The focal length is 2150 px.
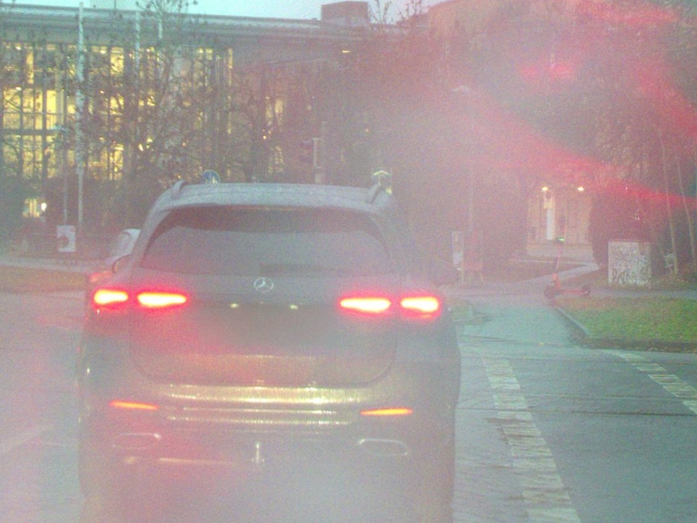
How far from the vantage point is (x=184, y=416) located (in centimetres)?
957

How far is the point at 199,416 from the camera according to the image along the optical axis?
9.58m

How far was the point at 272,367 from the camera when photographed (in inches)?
378

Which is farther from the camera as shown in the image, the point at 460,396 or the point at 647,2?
the point at 647,2

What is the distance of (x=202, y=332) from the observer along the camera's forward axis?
9585 mm

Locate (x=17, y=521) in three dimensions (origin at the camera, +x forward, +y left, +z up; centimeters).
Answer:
(951, 146, -114)

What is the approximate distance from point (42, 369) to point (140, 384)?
17.6 inches

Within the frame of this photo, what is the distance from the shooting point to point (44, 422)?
31.2 ft

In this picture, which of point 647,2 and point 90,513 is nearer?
point 90,513

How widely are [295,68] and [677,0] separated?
20.1 metres

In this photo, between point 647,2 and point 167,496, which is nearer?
point 167,496

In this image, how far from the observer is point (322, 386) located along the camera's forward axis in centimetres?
960

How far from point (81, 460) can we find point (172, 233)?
1086 millimetres

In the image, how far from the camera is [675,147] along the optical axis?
54.6 meters

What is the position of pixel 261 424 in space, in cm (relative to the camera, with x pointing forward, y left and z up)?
(957, 39, -72)

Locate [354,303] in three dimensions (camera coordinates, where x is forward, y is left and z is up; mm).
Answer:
(9616, -27, -188)

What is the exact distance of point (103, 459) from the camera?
9628mm

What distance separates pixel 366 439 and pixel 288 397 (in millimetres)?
397

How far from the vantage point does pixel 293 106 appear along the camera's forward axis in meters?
9.61

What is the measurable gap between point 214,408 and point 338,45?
1.70 meters

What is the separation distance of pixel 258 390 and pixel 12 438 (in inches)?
43.6
